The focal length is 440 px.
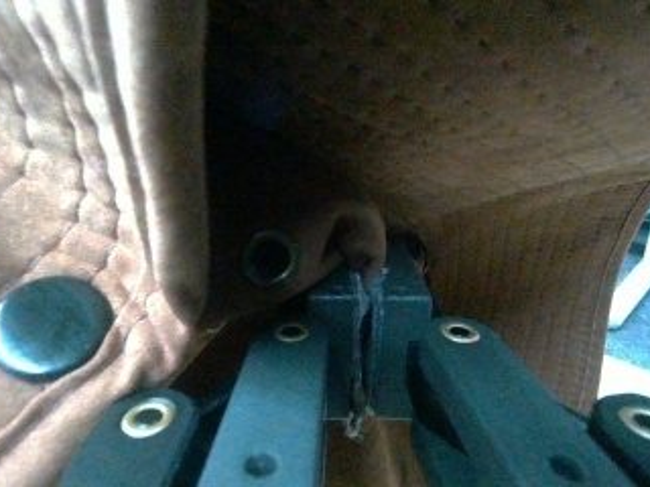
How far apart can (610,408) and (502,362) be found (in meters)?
0.015

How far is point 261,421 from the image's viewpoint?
0.056 metres

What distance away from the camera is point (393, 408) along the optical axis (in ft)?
0.280

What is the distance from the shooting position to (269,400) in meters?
0.060

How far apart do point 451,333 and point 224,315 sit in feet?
0.135

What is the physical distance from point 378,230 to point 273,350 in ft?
0.114

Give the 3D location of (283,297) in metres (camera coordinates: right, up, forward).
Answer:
(-0.008, -0.010, 0.082)

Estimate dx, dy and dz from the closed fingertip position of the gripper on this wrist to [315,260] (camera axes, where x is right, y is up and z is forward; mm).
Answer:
(-6, 5, -27)

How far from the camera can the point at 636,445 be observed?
2.17 inches

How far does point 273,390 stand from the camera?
0.205ft

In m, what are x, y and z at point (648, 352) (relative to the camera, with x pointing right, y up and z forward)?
(0.900, -0.303, 1.259)

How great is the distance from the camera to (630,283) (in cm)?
149.8

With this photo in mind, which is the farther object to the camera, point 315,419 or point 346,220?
point 346,220

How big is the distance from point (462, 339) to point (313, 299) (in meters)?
0.027

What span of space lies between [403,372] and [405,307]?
1.3 centimetres

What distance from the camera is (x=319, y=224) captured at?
86 millimetres

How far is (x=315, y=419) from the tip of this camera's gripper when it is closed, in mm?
58

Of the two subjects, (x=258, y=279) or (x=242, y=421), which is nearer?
(x=242, y=421)

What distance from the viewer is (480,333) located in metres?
0.078

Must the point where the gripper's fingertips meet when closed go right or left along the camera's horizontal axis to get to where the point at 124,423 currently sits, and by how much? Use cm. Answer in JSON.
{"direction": "left", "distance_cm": 3.1}

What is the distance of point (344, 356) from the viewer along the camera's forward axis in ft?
0.278

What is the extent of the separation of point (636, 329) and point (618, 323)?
0.046 m

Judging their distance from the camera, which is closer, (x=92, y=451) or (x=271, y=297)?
(x=92, y=451)

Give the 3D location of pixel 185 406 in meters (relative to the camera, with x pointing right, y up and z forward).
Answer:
(-0.020, -0.023, 0.062)
